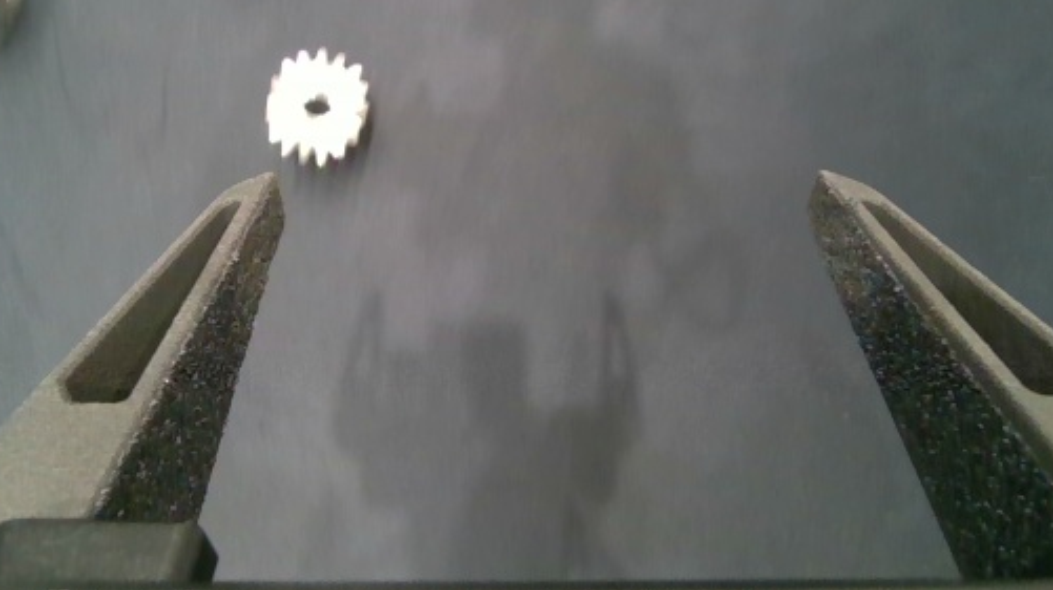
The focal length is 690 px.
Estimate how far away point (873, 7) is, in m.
0.332
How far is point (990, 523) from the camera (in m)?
0.079
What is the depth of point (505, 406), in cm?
30.1
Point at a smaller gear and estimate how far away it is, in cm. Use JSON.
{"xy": [316, 99], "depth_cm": 29.2}
